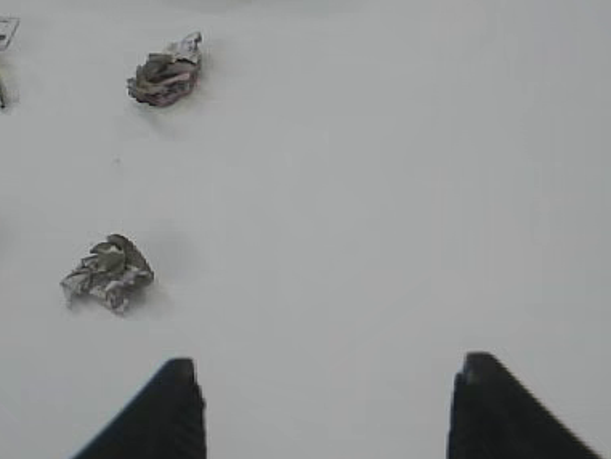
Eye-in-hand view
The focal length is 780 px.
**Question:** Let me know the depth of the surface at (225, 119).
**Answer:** Approximately 453 mm.

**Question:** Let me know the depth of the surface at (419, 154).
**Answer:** Approximately 432 mm.

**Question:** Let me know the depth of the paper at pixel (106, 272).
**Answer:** Approximately 368 mm.

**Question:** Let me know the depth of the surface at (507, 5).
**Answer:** Approximately 500 mm.

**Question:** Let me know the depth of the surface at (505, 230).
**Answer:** Approximately 401 mm.

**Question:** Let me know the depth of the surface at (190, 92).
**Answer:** Approximately 466 mm.

